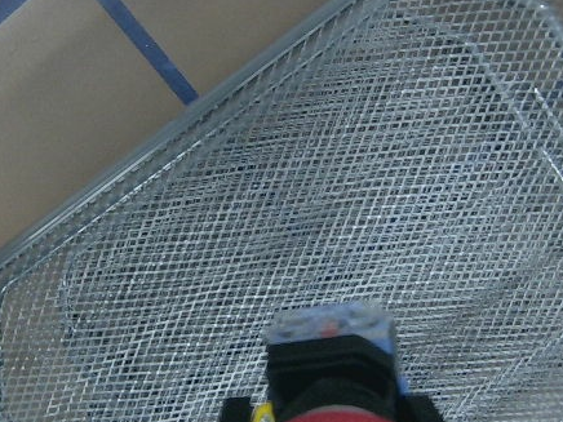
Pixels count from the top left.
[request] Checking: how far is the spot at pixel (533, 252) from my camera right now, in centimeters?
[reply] Depth: 32.5 cm.
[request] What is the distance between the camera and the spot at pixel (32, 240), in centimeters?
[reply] Around 19.5 cm.
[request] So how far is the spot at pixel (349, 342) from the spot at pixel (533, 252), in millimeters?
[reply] Around 204 mm.
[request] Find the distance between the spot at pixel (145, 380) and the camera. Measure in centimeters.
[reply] Close to 33.6 cm.
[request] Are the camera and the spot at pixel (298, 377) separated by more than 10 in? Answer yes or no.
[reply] No.
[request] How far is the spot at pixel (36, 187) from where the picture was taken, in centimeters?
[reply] About 35.2 cm from the camera.
